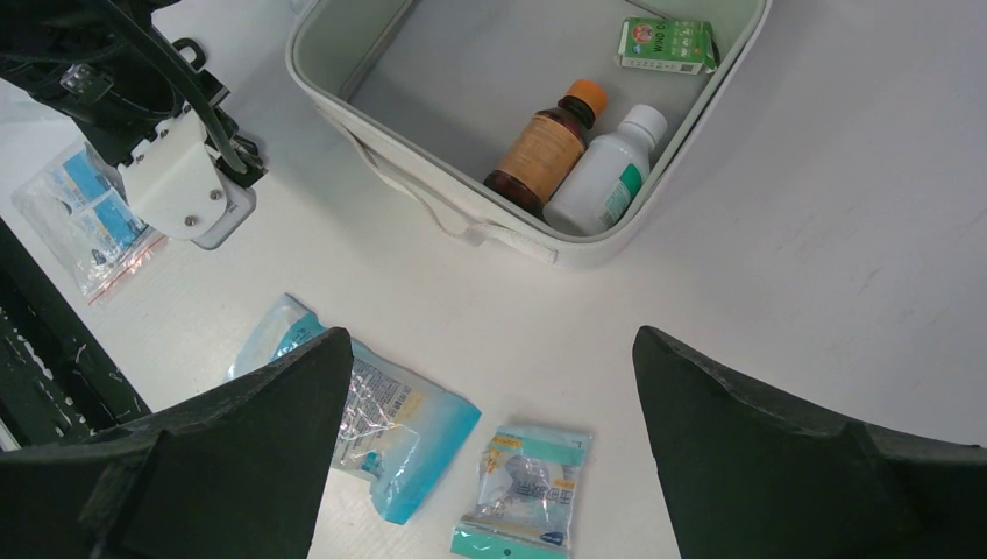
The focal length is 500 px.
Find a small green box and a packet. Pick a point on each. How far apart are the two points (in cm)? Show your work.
Small green box: pixel (666, 46), depth ~ 35.8 cm
Packet: pixel (519, 518), depth ~ 32.5 cm
Difference across the image ~ 34.1 cm
Depth difference = 35.8 - 32.5 = 3.3 cm
Distance = sqrt(difference across the image**2 + depth difference**2) = sqrt(34.1**2 + 3.3**2) = 34.3 cm
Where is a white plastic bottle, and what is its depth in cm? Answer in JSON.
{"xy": [597, 191], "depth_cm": 32.1}
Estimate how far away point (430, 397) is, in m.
0.346
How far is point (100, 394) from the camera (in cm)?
37.9
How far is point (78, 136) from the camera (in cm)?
41.2
